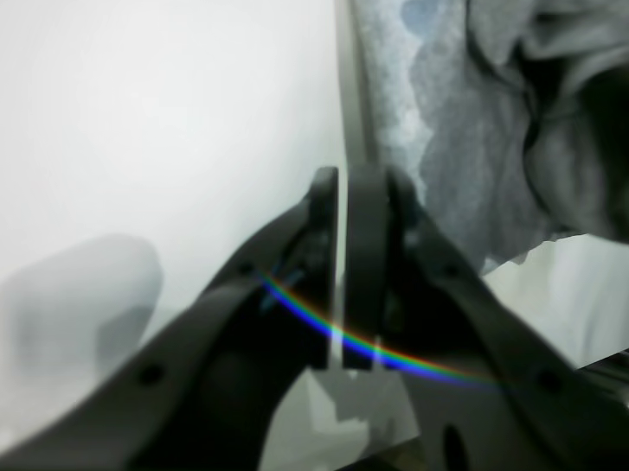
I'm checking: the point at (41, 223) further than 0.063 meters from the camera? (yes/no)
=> yes
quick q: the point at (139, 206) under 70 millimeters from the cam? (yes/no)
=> no
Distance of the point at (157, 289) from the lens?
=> 16.7 centimeters or so.
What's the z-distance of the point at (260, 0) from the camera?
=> That's 17.9 centimeters.
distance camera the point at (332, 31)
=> Depth: 19.7 centimeters.
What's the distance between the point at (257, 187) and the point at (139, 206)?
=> approx 4.3 centimeters
